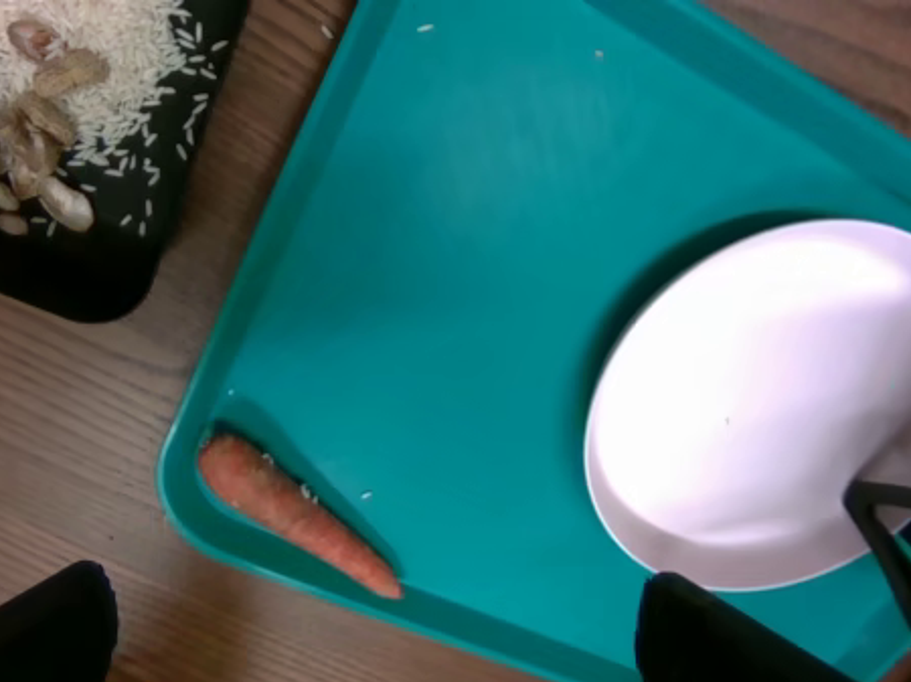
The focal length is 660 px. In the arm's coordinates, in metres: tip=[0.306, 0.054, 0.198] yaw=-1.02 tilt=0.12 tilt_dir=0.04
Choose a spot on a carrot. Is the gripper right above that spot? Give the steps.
Carrot: at (252, 486)
Spot straight below the gripper: (350, 282)
Error right in the image ≈ -0.043 m
Error up in the image ≈ -0.085 m
Image right, in the arm's axes = (cos(yaw), sin(yaw)) = (cos(-1.02), sin(-1.02)) = (0.523, -0.852)
Image up, in the arm's axes = (-sin(yaw), cos(yaw)) = (0.852, 0.523)
Move = error right · image right + error up · image up = -0.043 · (0.523, -0.852) + (-0.085) · (0.852, 0.523) = (-0.095, -0.008) m
New position = tip + move = (0.306, 0.054) + (-0.095, -0.008) = (0.211, 0.046) m
Length of the move = √((-0.095)² + (-0.008)²) = 0.095 m
Lined up (within 0.02 m)? 0.095 ≥ 0.02, so no
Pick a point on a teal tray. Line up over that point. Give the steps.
Teal tray: at (553, 142)
Spot straight below the gripper: (350, 282)
Error right in the image ≈ 0.083 m
Error up in the image ≈ 0.059 m
Image right, in the arm's axes = (cos(yaw), sin(yaw)) = (cos(-1.02), sin(-1.02)) = (0.523, -0.852)
Image up, in the arm's axes = (-sin(yaw), cos(yaw)) = (0.852, 0.523)
Move = error right · image right + error up · image up = 0.083 · (0.523, -0.852) + 0.059 · (0.852, 0.523) = (0.094, -0.040) m
New position = tip + move = (0.306, 0.054) + (0.094, -0.040) = (0.400, 0.014) m
Length of the move = √(0.094² + (-0.040)²) = 0.102 m
Lined up before the move (within 0.02 m)? 0.102 ≥ 0.02, so no
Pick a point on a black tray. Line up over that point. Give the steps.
Black tray: at (81, 274)
Spot straight below the gripper: (350, 282)
Error right in the image ≈ -0.111 m
Error up in the image ≈ 0.005 m
Image right, in the arm's axes = (cos(yaw), sin(yaw)) = (cos(-1.02), sin(-1.02)) = (0.523, -0.852)
Image up, in the arm's axes = (-sin(yaw), cos(yaw)) = (0.852, 0.523)
Move = error right · image right + error up · image up = -0.111 · (0.523, -0.852) + 0.005 · (0.852, 0.523) = (-0.054, 0.097) m
New position = tip + move = (0.306, 0.054) + (-0.054, 0.097) = (0.252, 0.151) m
Length of the move = √((-0.054)² + 0.097²) = 0.111 m
Lined up before the move (within 0.02 m)? 0.111 ≥ 0.02, so no
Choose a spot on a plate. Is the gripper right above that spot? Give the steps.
Plate: at (796, 377)
Spot straight below the gripper: (350, 282)
Error right in the image ≈ 0.210 m
Error up in the image ≈ -0.044 m
Image right, in the arm's axes = (cos(yaw), sin(yaw)) = (cos(-1.02), sin(-1.02)) = (0.523, -0.852)
Image up, in the arm's axes = (-sin(yaw), cos(yaw)) = (0.852, 0.523)
Move = error right · image right + error up · image up = 0.210 · (0.523, -0.852) + (-0.044) · (0.852, 0.523) = (0.072, -0.202) m
New position = tip + move = (0.306, 0.054) + (0.072, -0.202) = (0.378, -0.148) m
Length of the move = √(0.072² + (-0.202)²) = 0.214 m
Lined up (within 0.02 m)? 0.214 ≥ 0.02, so no
